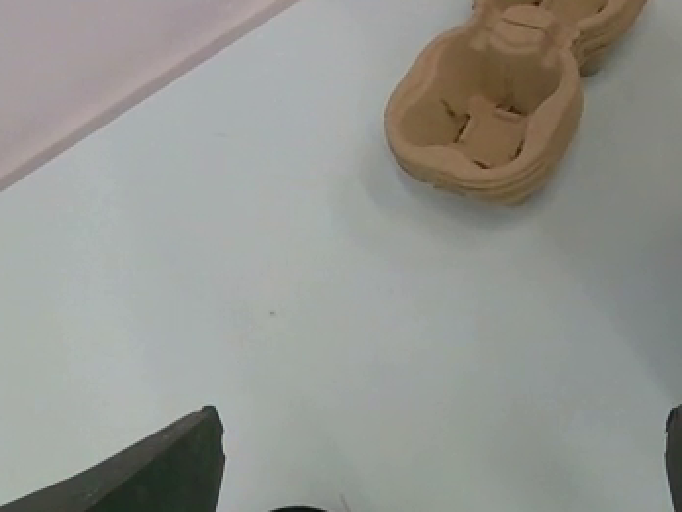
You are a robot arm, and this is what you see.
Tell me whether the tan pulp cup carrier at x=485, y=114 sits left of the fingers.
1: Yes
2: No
2: No
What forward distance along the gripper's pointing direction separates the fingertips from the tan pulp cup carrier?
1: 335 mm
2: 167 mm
1: 335 mm
